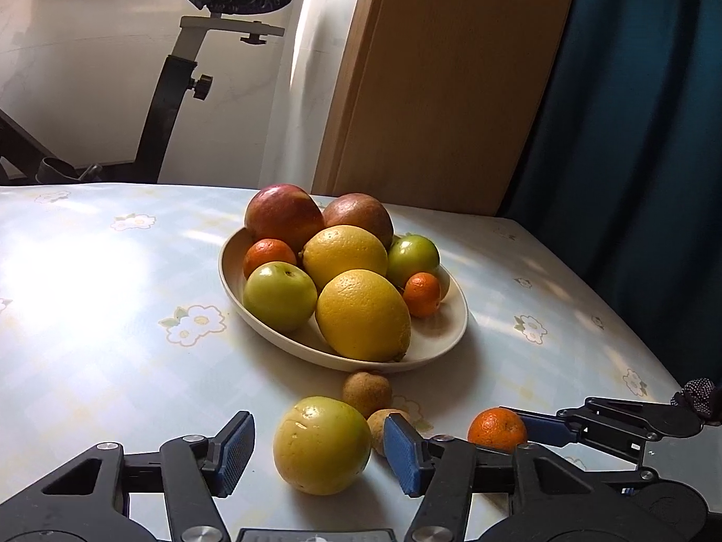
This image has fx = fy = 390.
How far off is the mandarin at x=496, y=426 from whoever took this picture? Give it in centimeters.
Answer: about 21.1 centimeters
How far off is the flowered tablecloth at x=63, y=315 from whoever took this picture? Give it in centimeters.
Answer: about 23.8 centimeters
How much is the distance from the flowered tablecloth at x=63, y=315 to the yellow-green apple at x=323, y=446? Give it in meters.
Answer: about 0.207 meters
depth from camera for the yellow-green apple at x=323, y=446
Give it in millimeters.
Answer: about 164 millimeters
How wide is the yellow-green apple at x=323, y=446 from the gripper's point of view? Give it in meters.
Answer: about 0.044 meters
